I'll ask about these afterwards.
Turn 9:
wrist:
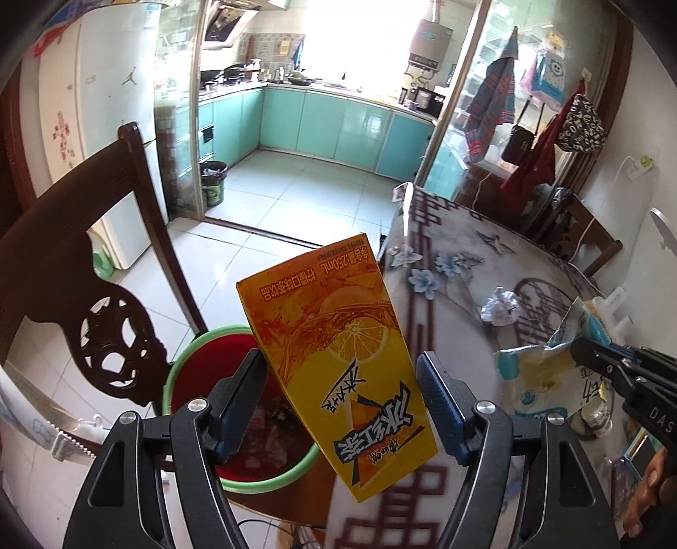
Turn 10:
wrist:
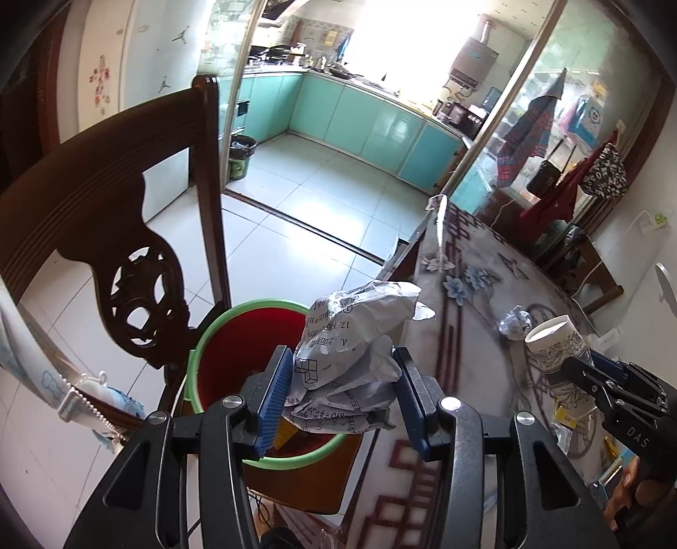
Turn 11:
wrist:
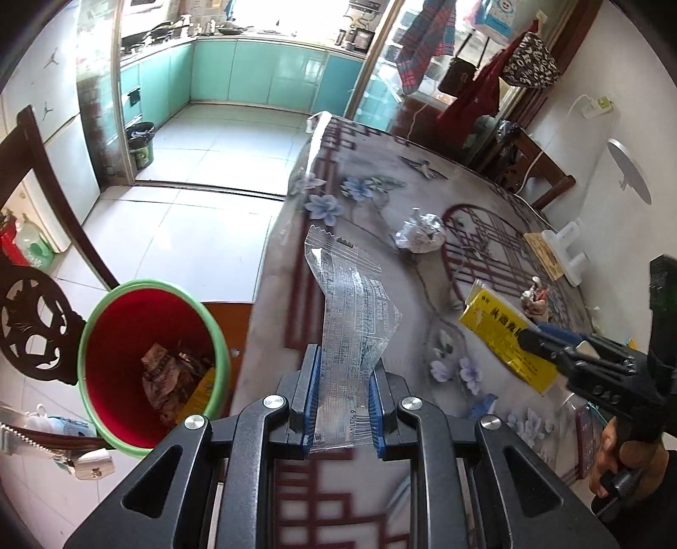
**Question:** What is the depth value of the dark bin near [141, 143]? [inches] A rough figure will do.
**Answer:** 44

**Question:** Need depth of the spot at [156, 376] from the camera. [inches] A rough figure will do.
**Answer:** 15

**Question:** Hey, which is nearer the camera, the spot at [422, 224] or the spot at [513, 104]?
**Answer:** spot at [422, 224]

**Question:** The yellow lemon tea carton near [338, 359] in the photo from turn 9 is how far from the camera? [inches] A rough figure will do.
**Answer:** 4

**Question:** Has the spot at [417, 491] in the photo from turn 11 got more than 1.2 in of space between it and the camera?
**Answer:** yes

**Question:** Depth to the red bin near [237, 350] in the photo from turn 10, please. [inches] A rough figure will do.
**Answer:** 16

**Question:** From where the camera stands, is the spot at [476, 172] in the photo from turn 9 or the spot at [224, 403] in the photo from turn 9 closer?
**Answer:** spot at [224, 403] in the photo from turn 9

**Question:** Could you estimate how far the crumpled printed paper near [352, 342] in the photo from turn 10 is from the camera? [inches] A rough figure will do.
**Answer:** 4

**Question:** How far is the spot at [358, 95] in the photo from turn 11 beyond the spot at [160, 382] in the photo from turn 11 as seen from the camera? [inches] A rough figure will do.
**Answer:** 20

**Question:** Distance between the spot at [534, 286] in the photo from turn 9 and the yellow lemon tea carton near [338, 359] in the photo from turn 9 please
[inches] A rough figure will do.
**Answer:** 24

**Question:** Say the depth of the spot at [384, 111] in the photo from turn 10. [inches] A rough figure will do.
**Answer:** 80

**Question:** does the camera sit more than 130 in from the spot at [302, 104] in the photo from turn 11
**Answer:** no

